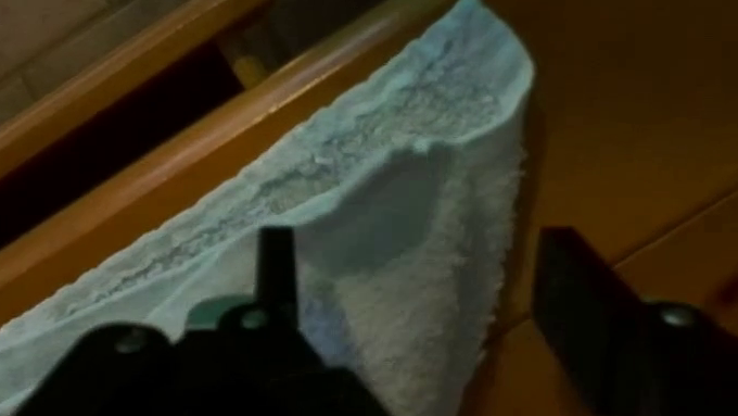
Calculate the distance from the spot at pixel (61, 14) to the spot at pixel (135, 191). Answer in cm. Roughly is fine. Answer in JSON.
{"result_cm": 92}
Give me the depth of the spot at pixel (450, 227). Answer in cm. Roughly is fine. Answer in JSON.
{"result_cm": 19}
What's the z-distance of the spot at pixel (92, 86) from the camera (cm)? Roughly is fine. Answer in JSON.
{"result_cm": 30}
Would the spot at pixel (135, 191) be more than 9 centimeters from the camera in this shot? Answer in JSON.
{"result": true}
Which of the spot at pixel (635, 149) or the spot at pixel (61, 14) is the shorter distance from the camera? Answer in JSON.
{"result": "spot at pixel (635, 149)"}
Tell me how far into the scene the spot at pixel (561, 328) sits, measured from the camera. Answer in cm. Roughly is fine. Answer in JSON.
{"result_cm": 16}
